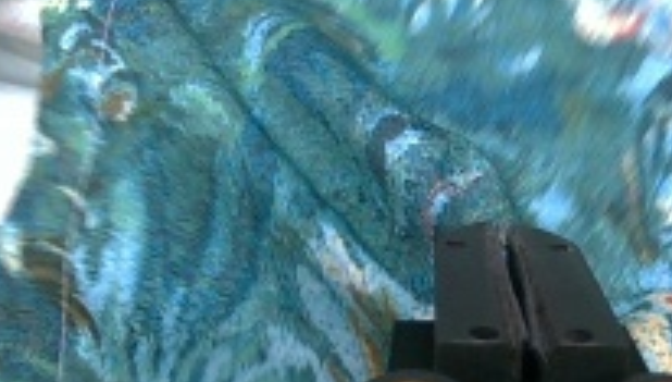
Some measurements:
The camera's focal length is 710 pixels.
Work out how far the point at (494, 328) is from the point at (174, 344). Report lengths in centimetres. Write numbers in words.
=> seven centimetres
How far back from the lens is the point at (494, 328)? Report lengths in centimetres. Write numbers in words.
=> eight centimetres
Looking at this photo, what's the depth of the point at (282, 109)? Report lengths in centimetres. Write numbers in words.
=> fifteen centimetres
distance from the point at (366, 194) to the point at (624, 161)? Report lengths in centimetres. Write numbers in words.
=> seven centimetres
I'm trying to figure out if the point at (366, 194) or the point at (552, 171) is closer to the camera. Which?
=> the point at (366, 194)
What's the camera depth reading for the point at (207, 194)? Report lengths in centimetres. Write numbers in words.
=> fourteen centimetres
